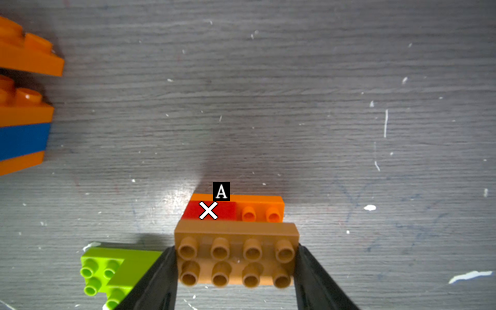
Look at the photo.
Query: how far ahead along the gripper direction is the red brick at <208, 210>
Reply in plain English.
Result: Ignoring sideways offset, the red brick at <208, 210> is ahead of the fingertips along the gripper's pointing direction by 1.4 cm.
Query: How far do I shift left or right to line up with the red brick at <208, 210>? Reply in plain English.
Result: Taken left-right from the claw, the red brick at <208, 210> is located 1.9 cm to the left.
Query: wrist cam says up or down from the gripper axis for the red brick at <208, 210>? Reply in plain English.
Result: Per the wrist feed, pointing the jaws at the red brick at <208, 210> needs a move up.
